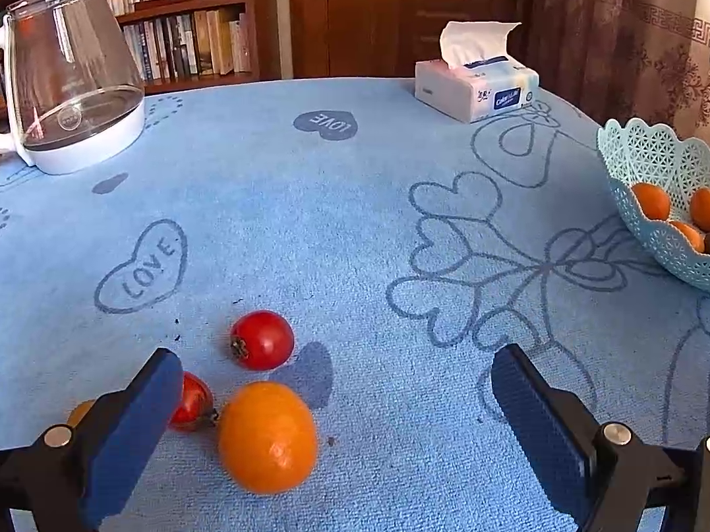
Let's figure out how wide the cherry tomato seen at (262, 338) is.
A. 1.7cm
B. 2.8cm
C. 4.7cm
B
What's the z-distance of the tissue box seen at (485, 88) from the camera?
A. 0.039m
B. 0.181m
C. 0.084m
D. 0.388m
D
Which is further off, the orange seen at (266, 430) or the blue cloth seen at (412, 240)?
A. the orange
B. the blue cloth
B
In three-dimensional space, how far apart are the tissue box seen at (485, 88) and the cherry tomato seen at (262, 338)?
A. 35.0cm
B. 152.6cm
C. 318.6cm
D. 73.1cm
A
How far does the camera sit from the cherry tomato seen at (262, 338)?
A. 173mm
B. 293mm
A
